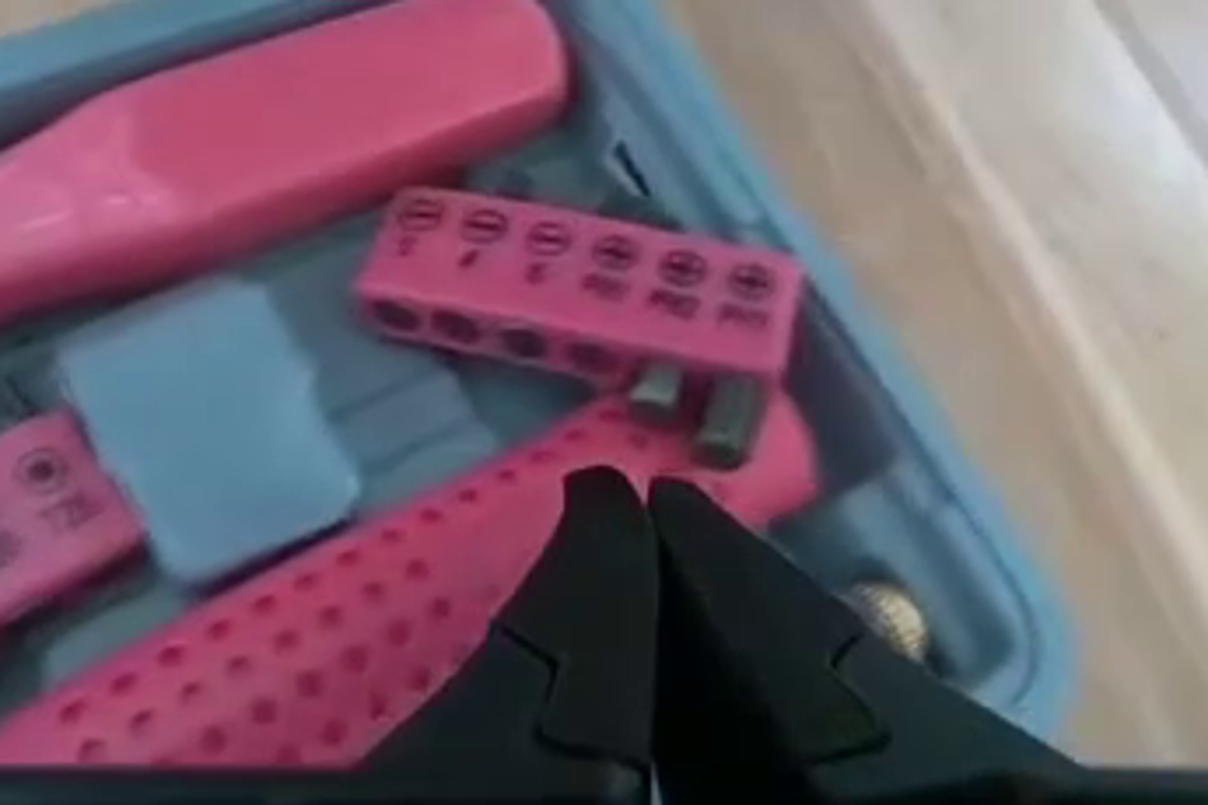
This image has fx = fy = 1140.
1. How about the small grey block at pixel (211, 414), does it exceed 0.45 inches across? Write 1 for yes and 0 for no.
1
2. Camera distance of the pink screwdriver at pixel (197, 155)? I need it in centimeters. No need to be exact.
13 centimeters
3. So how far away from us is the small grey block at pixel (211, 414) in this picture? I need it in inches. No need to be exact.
5 inches
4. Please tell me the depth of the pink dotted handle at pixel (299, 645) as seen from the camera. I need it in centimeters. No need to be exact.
11 centimeters
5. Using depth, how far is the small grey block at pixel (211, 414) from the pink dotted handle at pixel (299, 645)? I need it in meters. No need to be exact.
0.03 meters
